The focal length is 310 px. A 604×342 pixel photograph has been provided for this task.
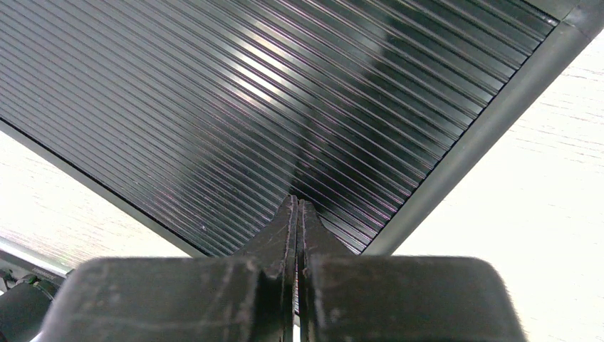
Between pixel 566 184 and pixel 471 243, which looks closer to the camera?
pixel 566 184

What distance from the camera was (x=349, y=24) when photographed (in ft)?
0.464

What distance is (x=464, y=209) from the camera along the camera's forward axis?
190 mm

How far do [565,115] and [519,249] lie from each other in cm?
8.4

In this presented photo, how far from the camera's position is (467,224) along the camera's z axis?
19.3cm

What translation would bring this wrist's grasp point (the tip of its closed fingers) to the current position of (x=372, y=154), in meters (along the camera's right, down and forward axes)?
(0.040, -0.026, 0.015)

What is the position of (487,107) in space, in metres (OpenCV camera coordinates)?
(0.082, -0.029, 0.137)

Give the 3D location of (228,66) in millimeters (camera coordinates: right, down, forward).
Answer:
(-42, -59, 171)

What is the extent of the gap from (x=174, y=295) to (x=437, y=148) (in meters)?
0.147

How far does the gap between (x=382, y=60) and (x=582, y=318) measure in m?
0.209

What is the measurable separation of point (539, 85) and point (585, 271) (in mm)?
133

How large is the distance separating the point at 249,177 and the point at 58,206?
0.810ft

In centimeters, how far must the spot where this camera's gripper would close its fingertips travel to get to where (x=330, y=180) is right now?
3.8

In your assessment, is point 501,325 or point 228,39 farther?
point 228,39

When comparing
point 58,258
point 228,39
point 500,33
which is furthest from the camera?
point 58,258

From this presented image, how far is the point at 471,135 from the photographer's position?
144 mm

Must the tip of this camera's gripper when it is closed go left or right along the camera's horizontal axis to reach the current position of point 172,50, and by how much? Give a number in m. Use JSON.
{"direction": "left", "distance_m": 0.073}

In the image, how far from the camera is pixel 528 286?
198mm

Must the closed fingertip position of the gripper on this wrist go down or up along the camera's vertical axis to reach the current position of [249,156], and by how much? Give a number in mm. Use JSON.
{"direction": "up", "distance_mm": 27}

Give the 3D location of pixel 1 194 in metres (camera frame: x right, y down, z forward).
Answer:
(-0.331, 0.025, 0.334)

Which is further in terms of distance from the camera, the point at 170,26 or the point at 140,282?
the point at 170,26

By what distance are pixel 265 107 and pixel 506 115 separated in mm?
119

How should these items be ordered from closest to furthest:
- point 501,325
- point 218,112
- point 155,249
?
point 501,325 < point 218,112 < point 155,249

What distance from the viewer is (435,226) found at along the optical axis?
7.88 inches

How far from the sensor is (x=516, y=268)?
195 millimetres

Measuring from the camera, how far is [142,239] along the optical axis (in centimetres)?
29.4

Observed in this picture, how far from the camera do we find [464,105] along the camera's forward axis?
0.140 m
